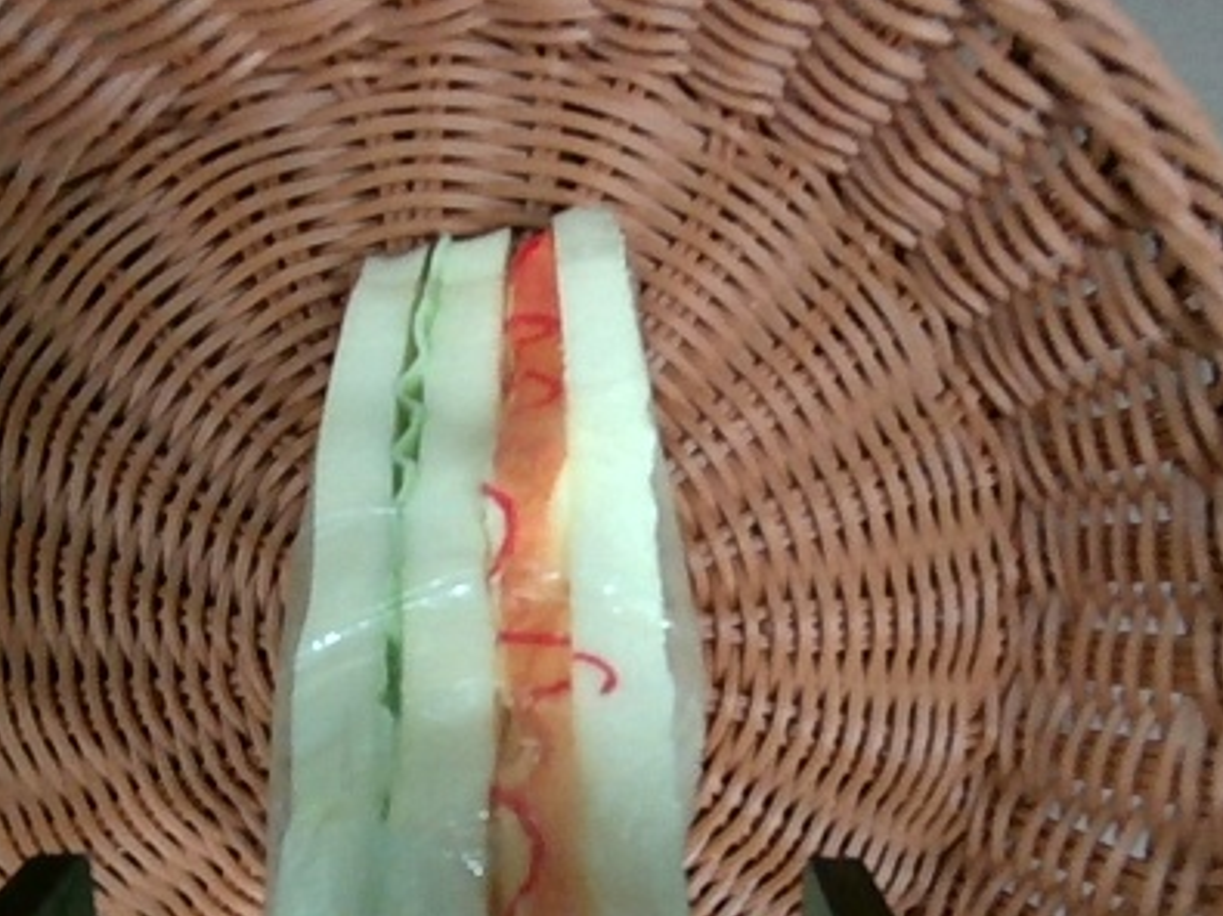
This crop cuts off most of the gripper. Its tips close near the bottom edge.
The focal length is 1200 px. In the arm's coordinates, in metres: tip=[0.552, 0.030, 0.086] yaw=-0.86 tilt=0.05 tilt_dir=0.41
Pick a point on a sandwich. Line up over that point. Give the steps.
Sandwich: at (487, 753)
Where the gripper would land: (457, 873)
Error right in the image ≈ 0.005 m
Error up in the image ≈ 0.023 m
Image right, in the arm's axes = (cos(yaw), sin(yaw)) = (cos(-0.86), sin(-0.86)) = (0.652, -0.758)
Image up, in the arm's axes = (-sin(yaw), cos(yaw)) = (0.758, 0.652)
Move = error right · image right + error up · image up = 0.005 · (0.652, -0.758) + 0.023 · (0.758, 0.652) = (0.021, 0.011) m
Target = tip + move = (0.552, 0.030) + (0.021, 0.011) = (0.573, 0.041) m
Length of the move = √(0.021² + 0.011²) = 0.024 m
Lined up already (within 0.02 m)? 0.024 ≥ 0.02, so no
